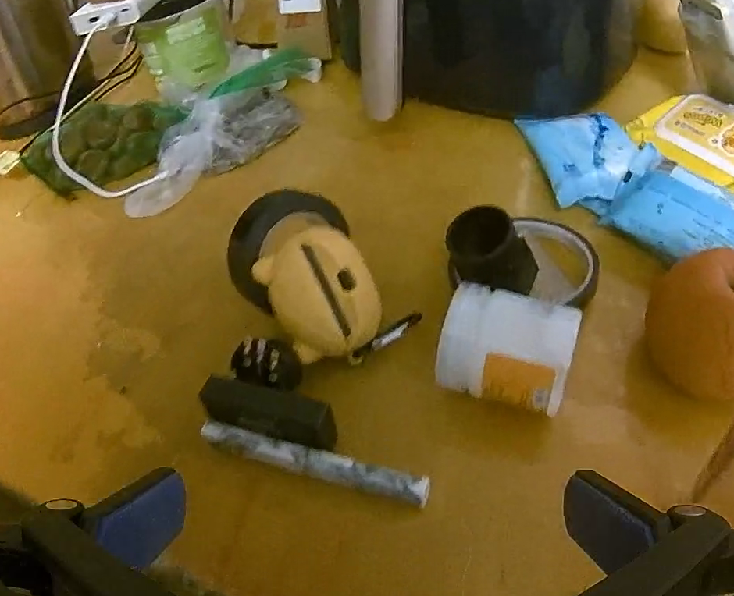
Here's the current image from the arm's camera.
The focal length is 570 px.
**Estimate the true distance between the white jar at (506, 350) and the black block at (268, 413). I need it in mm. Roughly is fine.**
117 millimetres

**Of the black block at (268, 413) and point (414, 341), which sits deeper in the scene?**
point (414, 341)

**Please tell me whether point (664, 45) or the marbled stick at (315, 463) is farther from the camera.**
point (664, 45)

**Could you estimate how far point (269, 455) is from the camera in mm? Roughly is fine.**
282 millimetres

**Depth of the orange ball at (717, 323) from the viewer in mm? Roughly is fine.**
248 millimetres

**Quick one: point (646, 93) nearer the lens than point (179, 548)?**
no

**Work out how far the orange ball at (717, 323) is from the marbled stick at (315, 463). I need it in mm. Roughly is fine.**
209 millimetres

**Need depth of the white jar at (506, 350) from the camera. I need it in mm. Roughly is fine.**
264 millimetres

